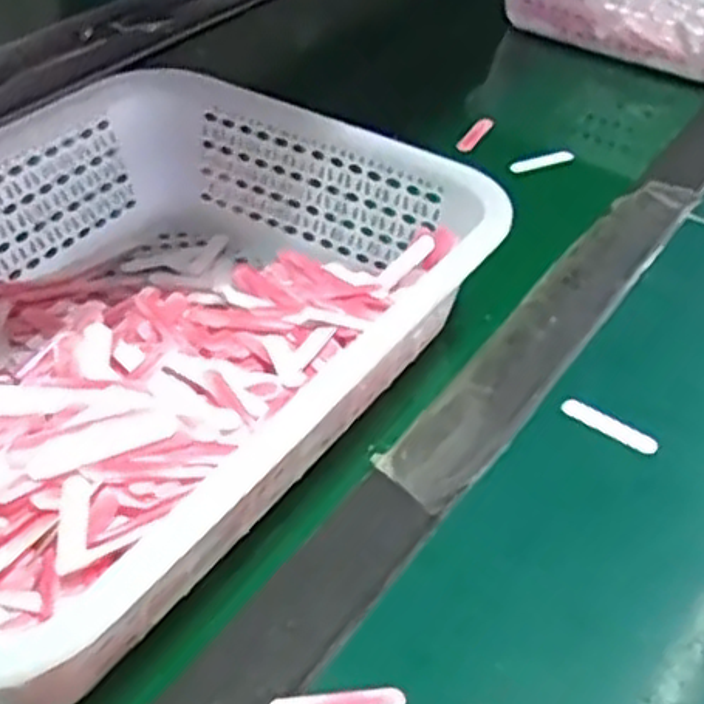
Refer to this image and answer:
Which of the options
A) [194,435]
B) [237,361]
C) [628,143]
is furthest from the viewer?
[628,143]

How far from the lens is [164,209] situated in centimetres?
61.5

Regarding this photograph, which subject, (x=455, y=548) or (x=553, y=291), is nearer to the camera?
(x=455, y=548)

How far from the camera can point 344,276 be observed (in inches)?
22.33

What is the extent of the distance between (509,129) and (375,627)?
2.026 ft

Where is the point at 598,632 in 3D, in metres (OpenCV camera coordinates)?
(0.103, 0.117, 0.393)

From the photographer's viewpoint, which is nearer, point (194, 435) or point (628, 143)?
point (194, 435)

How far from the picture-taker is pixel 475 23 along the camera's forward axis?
159.6cm

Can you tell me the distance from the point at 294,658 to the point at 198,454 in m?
0.09

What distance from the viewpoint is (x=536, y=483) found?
1.491ft

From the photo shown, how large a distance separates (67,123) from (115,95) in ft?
0.11

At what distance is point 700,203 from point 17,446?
1.524 ft

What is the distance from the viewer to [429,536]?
430mm

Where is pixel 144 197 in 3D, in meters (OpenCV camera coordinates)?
(-0.125, -0.094, 0.610)

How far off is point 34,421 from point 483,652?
0.20 m

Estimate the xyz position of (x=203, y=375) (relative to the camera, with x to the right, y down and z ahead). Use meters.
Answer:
(-0.065, 0.011, 0.437)

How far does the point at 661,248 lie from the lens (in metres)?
0.59

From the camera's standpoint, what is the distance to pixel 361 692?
368 millimetres

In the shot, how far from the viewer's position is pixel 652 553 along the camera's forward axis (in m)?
0.43

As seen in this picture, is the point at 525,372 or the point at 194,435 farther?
the point at 525,372

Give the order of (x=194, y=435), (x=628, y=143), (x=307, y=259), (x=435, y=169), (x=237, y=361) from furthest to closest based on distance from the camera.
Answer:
(x=628, y=143)
(x=307, y=259)
(x=435, y=169)
(x=237, y=361)
(x=194, y=435)

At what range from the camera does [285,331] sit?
494 mm

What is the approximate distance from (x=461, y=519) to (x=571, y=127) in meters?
0.54
